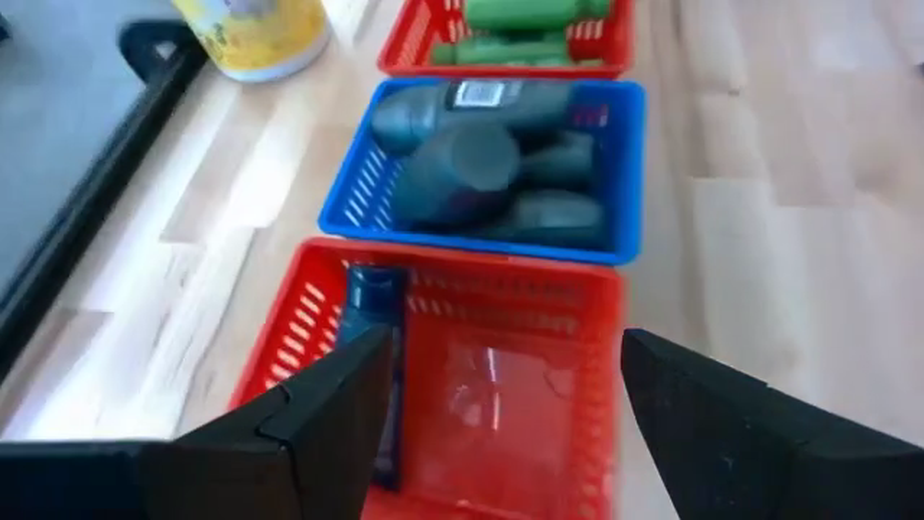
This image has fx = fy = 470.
(1) How far sideways must you move the gripper to be aligned with the red basket @ <477, 377> (mm)? Positive means left.
Solution: 5
(2) How far does the arm still need to advance before the fingertips are even with the red basket @ <477, 377> (mm)?
Solution: 107
(3) vertical offset, wrist-cam image, gripper line to the red basket @ <477, 377>
(in mm) Use signs: + is down.
Solution: 80
